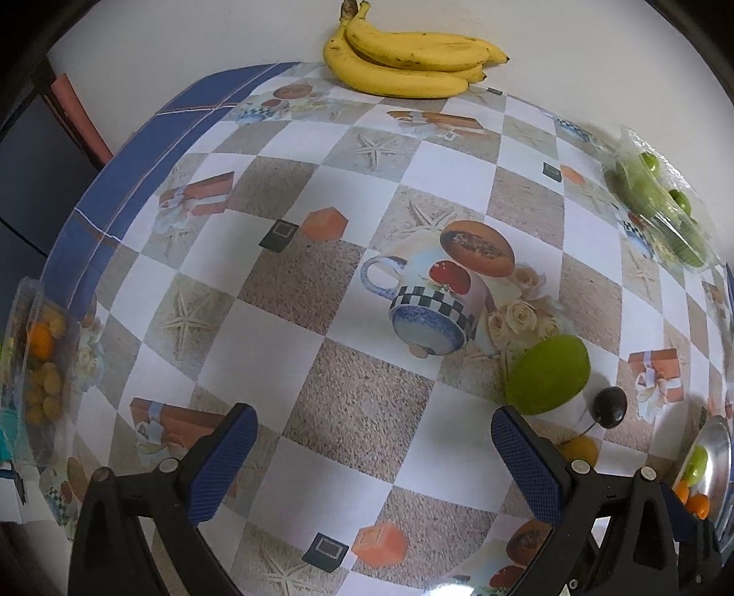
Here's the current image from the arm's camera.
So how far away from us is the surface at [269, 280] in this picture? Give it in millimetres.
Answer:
169 millimetres
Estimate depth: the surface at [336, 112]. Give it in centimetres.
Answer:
22.3 centimetres
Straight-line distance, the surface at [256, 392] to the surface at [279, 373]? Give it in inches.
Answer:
0.7 inches
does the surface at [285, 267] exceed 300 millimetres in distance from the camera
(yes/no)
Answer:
no
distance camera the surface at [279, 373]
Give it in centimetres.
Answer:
15.1 centimetres
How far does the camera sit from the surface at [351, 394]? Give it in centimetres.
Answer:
14.7 centimetres
